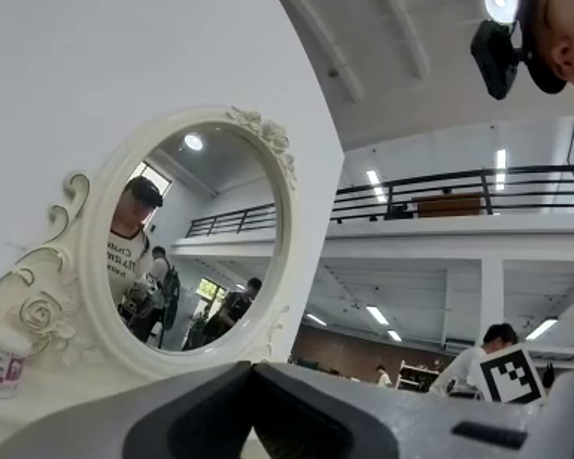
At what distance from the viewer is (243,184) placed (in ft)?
1.953

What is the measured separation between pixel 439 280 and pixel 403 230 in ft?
3.124

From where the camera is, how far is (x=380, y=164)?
4818 millimetres

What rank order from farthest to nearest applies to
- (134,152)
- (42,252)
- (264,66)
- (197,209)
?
(264,66) > (197,209) > (134,152) > (42,252)

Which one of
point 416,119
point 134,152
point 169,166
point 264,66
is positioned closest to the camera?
point 134,152

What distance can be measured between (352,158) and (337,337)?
15.426 feet

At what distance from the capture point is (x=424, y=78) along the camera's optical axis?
3.433 metres

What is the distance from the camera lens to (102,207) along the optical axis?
0.287 m

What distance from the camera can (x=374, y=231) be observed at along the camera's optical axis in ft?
9.295

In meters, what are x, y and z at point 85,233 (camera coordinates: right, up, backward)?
(-0.308, 0.002, -0.265)

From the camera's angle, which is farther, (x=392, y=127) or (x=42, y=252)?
(x=392, y=127)

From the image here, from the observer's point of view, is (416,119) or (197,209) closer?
(197,209)

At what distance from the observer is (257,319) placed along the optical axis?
1.820 ft

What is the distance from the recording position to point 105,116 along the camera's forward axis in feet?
0.968

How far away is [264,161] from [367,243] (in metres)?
2.518

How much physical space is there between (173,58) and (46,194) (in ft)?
1.274

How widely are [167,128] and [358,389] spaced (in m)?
0.486

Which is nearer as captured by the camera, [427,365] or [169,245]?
[169,245]

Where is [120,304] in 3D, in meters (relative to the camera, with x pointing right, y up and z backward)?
(-0.285, -0.127, -0.306)

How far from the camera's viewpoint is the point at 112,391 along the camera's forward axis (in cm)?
25.8

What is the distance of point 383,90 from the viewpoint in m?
3.865

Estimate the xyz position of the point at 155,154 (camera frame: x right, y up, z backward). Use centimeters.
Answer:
(-24.6, 15.1, -37.9)

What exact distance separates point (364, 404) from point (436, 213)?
129.03 inches
